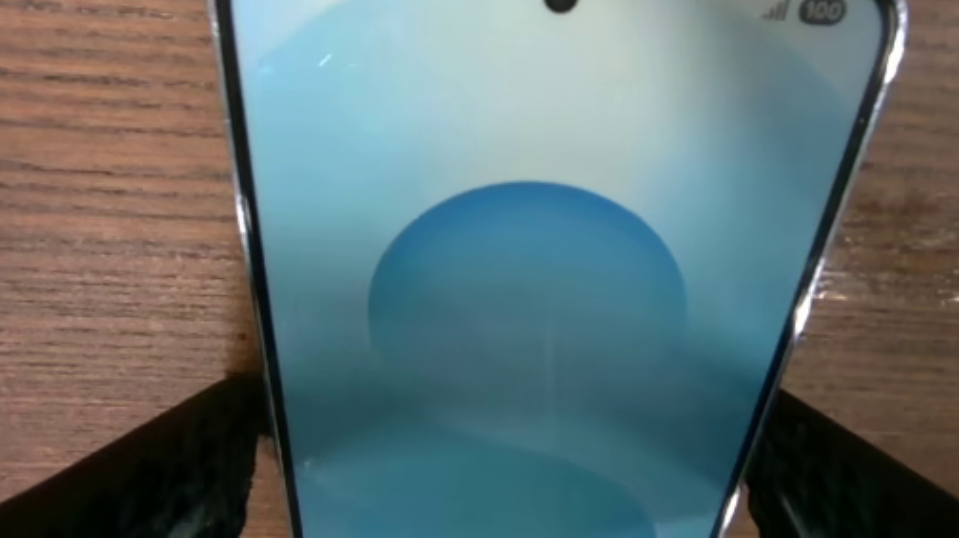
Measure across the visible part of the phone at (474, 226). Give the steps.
Actual span ~ 7.0 cm
Edges: (242, 226), (832, 226)
Span in the image = 832 - 242 = 590 px
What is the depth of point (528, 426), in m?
0.086
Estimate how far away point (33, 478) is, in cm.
10.4
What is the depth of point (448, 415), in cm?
8.5
